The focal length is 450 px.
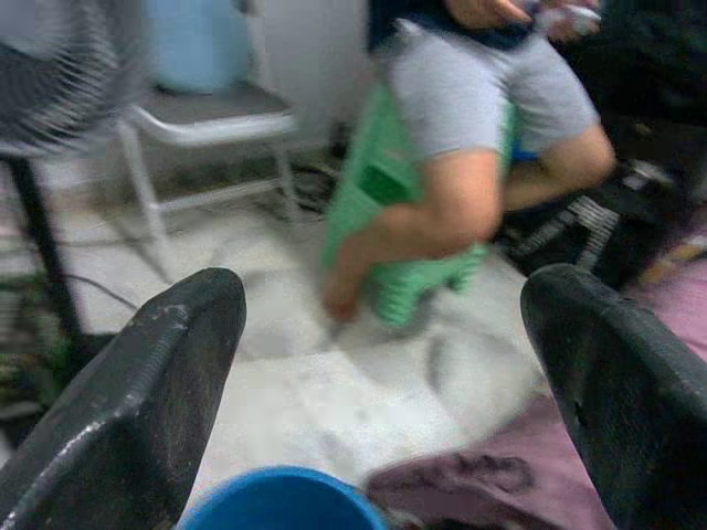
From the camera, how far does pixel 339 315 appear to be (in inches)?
43.99

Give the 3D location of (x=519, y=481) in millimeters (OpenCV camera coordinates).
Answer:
(178, 234, 483)

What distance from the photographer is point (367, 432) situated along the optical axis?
0.902 m

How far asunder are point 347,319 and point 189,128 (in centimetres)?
56.6

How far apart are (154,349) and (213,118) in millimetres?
1031

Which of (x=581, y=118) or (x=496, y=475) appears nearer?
(x=496, y=475)

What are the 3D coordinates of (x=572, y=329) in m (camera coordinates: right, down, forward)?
(0.040, 0.012, 0.082)

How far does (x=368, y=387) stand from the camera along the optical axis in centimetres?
98.5

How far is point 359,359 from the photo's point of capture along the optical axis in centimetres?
104.0

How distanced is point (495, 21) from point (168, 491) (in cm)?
86.1

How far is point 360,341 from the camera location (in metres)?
1.081

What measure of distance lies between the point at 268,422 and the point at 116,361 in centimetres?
87.9

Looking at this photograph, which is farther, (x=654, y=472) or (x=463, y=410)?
(x=463, y=410)

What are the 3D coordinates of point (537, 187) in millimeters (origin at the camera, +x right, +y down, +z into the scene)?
(449, -196, 1099)

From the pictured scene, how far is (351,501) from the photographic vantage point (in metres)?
0.559

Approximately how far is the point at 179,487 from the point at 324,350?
98.1 centimetres

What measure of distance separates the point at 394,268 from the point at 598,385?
38.51 inches

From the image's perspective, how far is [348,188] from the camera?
1.117m

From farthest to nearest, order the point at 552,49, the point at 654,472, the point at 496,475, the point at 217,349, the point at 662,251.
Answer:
the point at 662,251
the point at 552,49
the point at 496,475
the point at 217,349
the point at 654,472

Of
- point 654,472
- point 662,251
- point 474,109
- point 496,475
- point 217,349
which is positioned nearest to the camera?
point 654,472

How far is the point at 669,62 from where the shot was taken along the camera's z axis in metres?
1.026

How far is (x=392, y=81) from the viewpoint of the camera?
843 mm
